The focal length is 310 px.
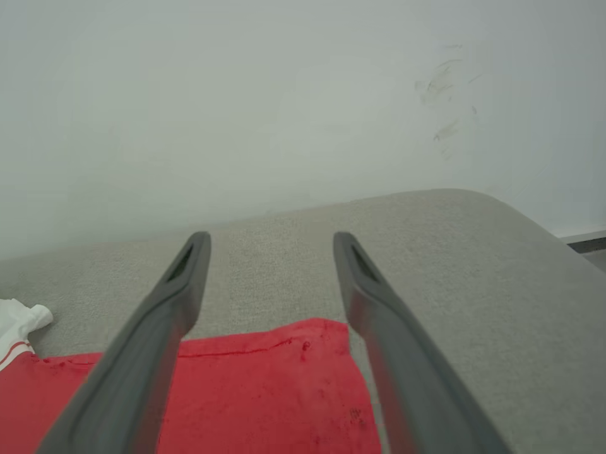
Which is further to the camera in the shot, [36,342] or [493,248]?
[493,248]

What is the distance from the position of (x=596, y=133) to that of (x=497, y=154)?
0.655 ft

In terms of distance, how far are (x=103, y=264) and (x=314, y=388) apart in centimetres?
32.8

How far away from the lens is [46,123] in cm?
48.9

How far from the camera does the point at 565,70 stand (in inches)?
22.17

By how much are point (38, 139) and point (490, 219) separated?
72.9cm

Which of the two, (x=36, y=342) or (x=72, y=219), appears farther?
(x=72, y=219)

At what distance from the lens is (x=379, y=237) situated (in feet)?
1.225

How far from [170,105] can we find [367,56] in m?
0.340

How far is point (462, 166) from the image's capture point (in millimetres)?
642

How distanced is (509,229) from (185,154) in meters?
0.507

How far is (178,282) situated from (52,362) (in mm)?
275

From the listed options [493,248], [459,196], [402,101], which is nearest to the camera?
[493,248]

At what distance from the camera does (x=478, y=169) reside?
0.649 m

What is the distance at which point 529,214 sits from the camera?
72.5 centimetres

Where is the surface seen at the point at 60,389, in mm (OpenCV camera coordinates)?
(-198, 134, 227)

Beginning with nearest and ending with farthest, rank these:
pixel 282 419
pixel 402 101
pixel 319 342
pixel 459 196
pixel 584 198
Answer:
pixel 282 419, pixel 319 342, pixel 459 196, pixel 402 101, pixel 584 198

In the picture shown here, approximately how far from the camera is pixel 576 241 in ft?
2.560

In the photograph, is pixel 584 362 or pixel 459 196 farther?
pixel 459 196

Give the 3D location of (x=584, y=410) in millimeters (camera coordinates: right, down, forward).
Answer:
(180, 117, 207)

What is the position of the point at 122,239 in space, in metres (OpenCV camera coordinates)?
(-0.391, 0.027, 0.628)

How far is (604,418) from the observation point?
0.202 meters

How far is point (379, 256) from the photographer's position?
342 millimetres
